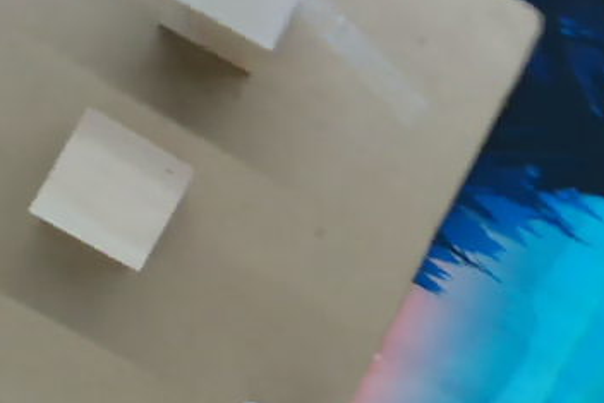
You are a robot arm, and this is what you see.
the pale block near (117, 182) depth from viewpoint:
38 cm
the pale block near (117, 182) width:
6 cm
